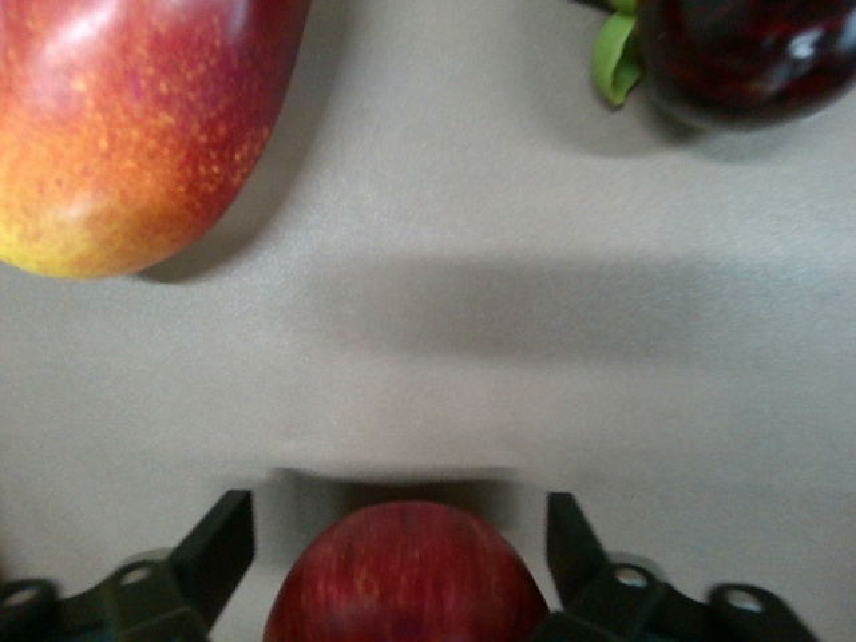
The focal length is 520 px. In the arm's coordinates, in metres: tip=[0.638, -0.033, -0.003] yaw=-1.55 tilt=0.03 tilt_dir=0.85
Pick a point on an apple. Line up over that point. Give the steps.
Apple: at (403, 571)
Where the gripper would land: (400, 519)
Offset right in the image ≈ 0.005 m
Offset up in the image ≈ 0.013 m (as if seen from straight overhead; perspective puts the point's pixel below the landing spot)
Image right, in the arm's axes = (cos(yaw), sin(yaw)) = (cos(-1.55), sin(-1.55)) = (0.021, -1.000)
Image up, in the arm's axes = (-sin(yaw), cos(yaw)) = (1.000, 0.021)
Move = offset right × image right + offset up × image up = 0.005 × (0.021, -1.000) + 0.013 × (1.000, 0.021) = (0.013, -0.005) m
New position = tip + move = (0.638, -0.033) + (0.013, -0.005) = (0.651, -0.038) m
Distance to move = √(0.013² + (-0.005)²) = 0.014 m
Lined up already (within 0.02 m)? 0.014 < 0.02, so yes
